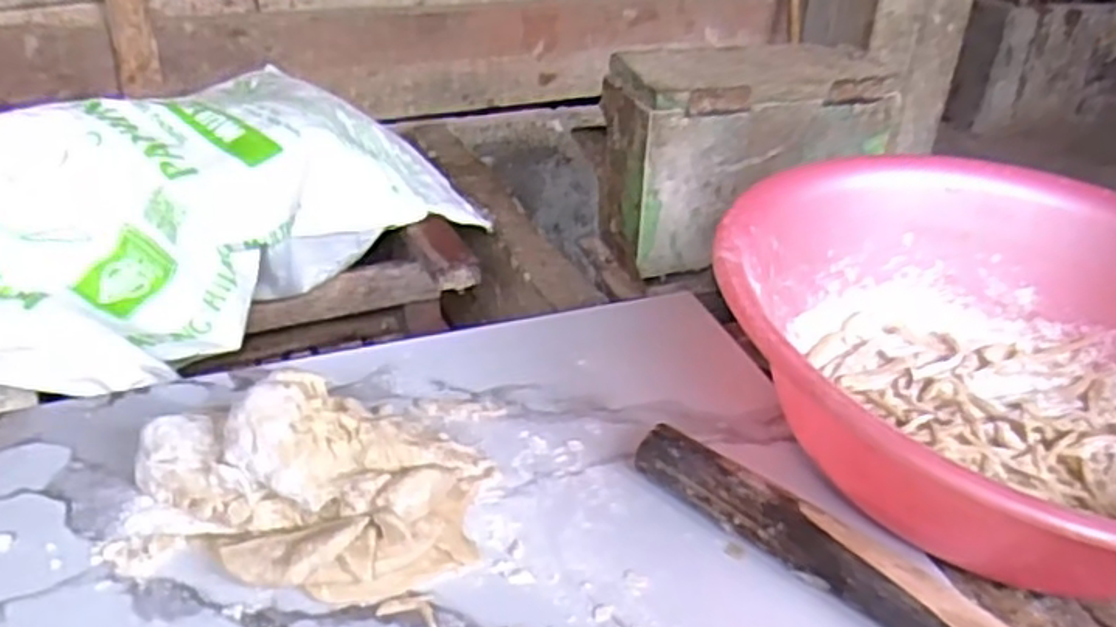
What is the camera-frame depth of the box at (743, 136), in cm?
115.8
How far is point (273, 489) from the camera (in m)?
0.47
